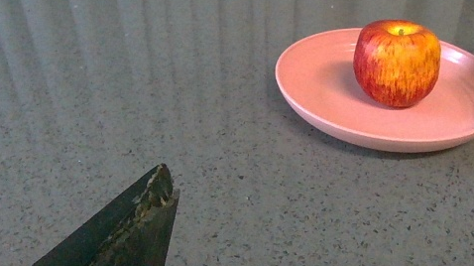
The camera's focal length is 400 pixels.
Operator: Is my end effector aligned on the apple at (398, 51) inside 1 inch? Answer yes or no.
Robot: No.
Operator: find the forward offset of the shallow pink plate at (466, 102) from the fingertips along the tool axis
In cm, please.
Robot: 20.8 centimeters.
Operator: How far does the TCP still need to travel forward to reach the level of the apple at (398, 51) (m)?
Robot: 0.198 meters.
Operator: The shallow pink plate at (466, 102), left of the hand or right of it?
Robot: Right.
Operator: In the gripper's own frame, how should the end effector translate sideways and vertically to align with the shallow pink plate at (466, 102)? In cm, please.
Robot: 13.8 centimeters right, then 11.2 centimeters down.
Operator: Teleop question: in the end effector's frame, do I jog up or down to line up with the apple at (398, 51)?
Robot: Down.
